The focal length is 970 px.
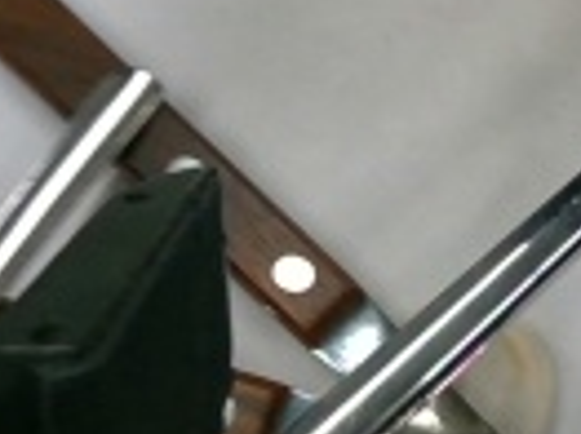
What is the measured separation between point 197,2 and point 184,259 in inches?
4.80

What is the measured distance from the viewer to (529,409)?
154 millimetres

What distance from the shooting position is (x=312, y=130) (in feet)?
0.592

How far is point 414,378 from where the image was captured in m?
0.101

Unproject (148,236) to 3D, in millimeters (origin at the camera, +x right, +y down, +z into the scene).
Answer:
(-11, 2, 82)

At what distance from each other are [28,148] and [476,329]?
0.111 metres

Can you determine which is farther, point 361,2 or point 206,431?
point 361,2

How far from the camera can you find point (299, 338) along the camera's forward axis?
159 mm

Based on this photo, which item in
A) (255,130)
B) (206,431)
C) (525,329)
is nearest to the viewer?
(206,431)

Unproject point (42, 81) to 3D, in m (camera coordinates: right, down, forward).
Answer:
(-0.044, -0.025, 0.182)

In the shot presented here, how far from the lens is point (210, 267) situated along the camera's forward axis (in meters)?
0.090

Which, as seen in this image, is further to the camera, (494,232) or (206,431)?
(494,232)

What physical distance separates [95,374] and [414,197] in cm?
11.3

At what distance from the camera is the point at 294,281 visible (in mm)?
160

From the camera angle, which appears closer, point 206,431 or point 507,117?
point 206,431

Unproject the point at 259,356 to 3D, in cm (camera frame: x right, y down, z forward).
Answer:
(-0.4, 2.3, 16.6)

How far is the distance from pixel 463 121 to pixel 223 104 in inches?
1.78

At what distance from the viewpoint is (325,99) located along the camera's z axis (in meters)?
0.183

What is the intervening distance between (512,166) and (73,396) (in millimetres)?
121

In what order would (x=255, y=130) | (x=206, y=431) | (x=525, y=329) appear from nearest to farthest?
(x=206, y=431) → (x=525, y=329) → (x=255, y=130)

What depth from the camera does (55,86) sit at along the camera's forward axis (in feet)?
0.592

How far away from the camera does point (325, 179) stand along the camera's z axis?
176mm
